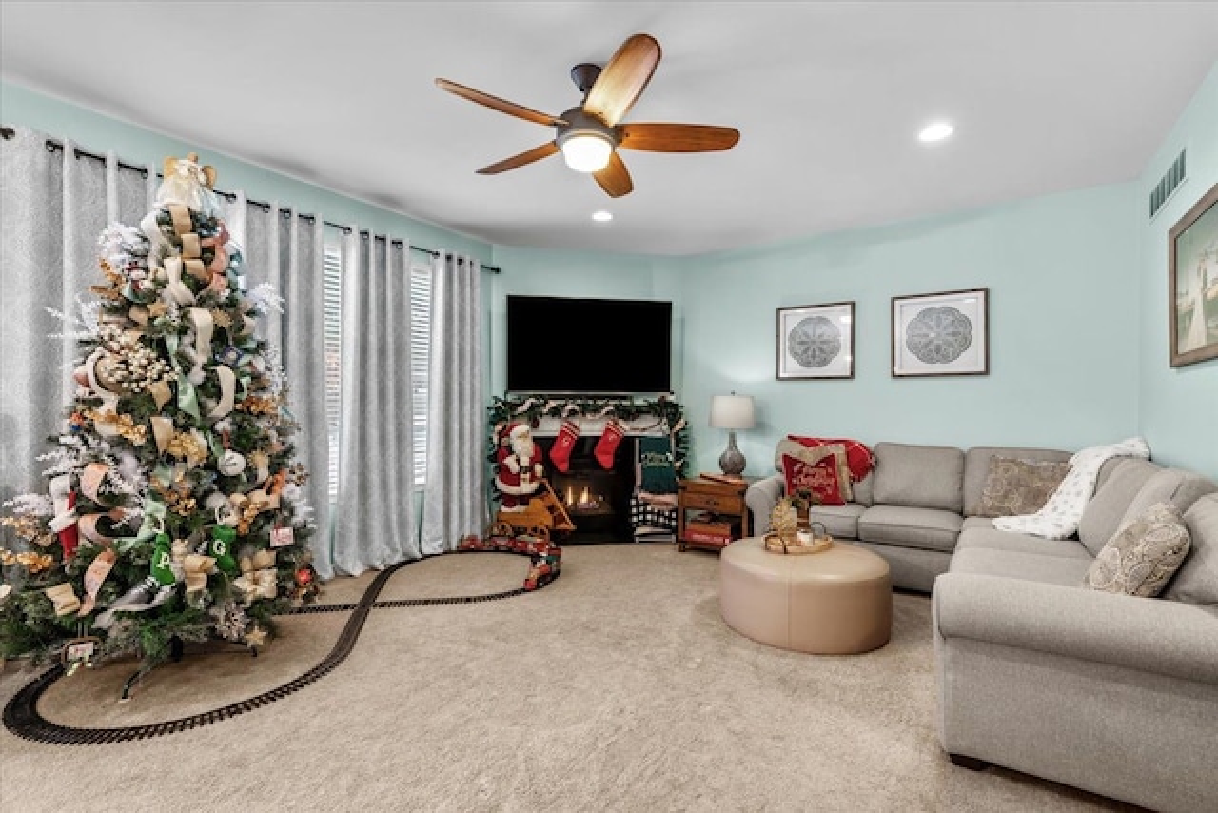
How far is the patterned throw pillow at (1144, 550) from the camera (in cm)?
174.9
